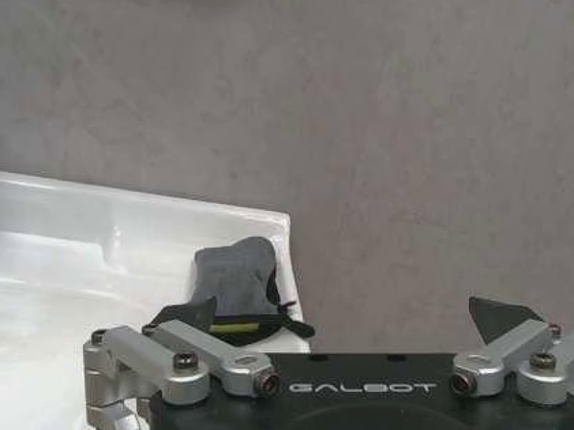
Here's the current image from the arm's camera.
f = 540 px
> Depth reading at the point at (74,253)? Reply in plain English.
Measured from the camera, the point at (74,253) is 64.7 centimetres away.
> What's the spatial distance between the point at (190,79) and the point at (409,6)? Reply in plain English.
The vector from the point at (190,79) to the point at (409,6) has a length of 27.9 centimetres.
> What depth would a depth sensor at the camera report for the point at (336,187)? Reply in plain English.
The range from the camera to the point at (336,187) is 71.2 centimetres.
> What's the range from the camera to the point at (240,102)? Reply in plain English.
The point at (240,102) lies at roughly 65.0 centimetres from the camera.
